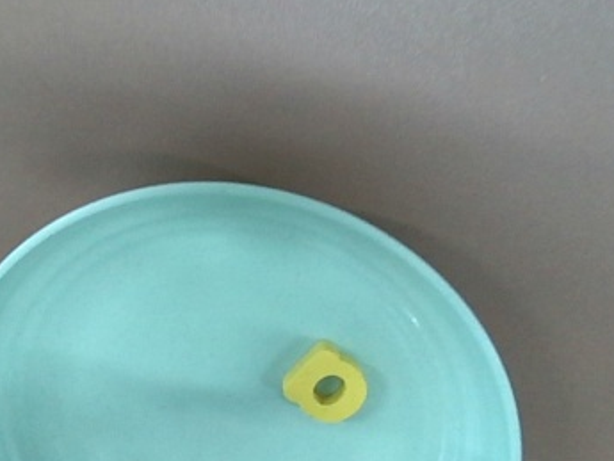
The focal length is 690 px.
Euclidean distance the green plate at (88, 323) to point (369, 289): 9.9 cm
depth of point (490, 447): 23.1 cm
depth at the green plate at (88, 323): 23.6 cm
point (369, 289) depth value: 22.9 cm
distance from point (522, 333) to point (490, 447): 4.0 cm
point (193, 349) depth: 24.0 cm
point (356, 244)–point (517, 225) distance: 5.4 cm
